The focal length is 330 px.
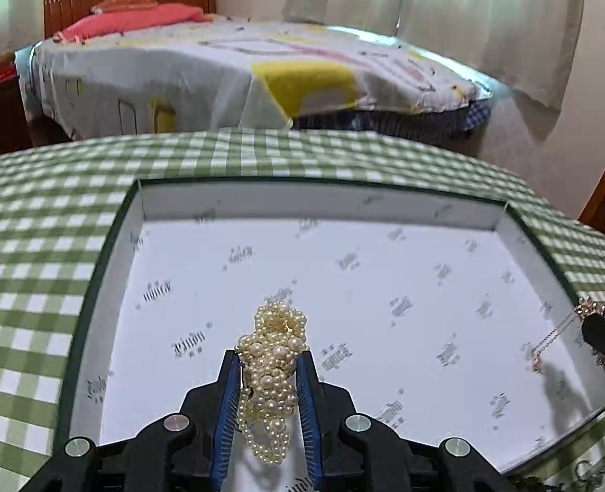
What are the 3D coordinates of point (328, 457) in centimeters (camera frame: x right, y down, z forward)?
(0.7, 4.8, 6.4)

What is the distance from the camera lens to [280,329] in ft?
0.419

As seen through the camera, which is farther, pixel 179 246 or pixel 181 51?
pixel 181 51

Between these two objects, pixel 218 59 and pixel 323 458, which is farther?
pixel 218 59

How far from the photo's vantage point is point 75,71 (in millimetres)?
787

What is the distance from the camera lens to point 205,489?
5.4cm

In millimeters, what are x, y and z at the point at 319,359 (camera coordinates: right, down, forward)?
(10, 59, 163)

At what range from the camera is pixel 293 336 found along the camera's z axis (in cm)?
12.8

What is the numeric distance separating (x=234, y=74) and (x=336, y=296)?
0.362 metres

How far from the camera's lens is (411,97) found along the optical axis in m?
0.737

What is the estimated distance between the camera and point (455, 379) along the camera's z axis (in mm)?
165

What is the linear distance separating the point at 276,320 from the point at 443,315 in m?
0.129

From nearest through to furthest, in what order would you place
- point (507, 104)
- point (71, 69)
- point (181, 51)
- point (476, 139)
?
point (181, 51)
point (71, 69)
point (507, 104)
point (476, 139)

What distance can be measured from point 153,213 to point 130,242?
1.50 inches

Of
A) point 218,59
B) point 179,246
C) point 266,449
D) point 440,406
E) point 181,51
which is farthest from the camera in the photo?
point 181,51

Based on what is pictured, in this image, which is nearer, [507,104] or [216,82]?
[216,82]

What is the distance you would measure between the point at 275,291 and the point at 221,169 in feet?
0.498

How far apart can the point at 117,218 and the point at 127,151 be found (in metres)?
0.174

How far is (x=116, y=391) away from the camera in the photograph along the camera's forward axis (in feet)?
0.420

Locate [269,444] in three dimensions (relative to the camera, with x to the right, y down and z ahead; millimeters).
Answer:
(-11, 74, 106)

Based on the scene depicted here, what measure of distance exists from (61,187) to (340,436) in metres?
0.315

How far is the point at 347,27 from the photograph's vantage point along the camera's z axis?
5.054 ft

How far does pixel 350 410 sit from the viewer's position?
0.082m
